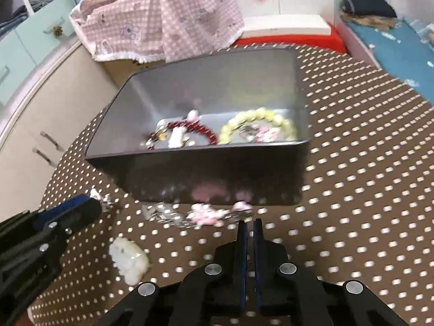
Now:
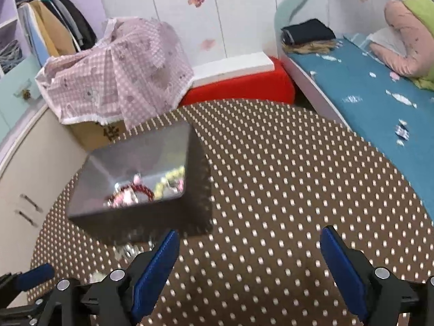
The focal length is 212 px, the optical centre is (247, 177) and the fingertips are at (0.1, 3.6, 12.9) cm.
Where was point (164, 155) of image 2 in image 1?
[234, 91]
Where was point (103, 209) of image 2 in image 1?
[139, 150]
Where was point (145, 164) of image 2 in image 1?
[206, 99]
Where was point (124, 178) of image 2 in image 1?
[173, 114]
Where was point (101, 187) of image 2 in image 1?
[139, 122]
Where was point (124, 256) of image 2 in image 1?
[157, 218]
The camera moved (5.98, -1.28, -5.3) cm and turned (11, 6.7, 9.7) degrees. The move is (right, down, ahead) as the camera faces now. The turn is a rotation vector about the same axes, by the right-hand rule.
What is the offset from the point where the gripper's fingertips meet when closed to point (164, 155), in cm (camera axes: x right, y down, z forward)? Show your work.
Match in image 1: (234, 91)
Lens distortion: too large to triangulate
Estimated depth ≈ 22.5 cm
Right of the camera ≈ -9.3 cm
Down from the camera ≈ -2.5 cm
Offset = (right, down, depth) - fingertips = (-9.3, -2.5, 22.5) - (0.1, 3.6, 12.9) = (-9.4, -6.1, 9.6) cm
Between the fingers? no
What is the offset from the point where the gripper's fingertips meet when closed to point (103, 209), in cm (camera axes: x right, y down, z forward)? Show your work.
Match in image 1: (139, 150)
Lens distortion: too large to triangulate
Estimated depth ≈ 14.8 cm
Right of the camera ≈ -12.3 cm
Down from the camera ≈ 2.7 cm
Offset = (right, down, depth) - fingertips = (-12.3, 2.7, 14.8) - (0.1, 3.6, 12.9) = (-12.4, -0.9, 1.9) cm
Between the fingers? no
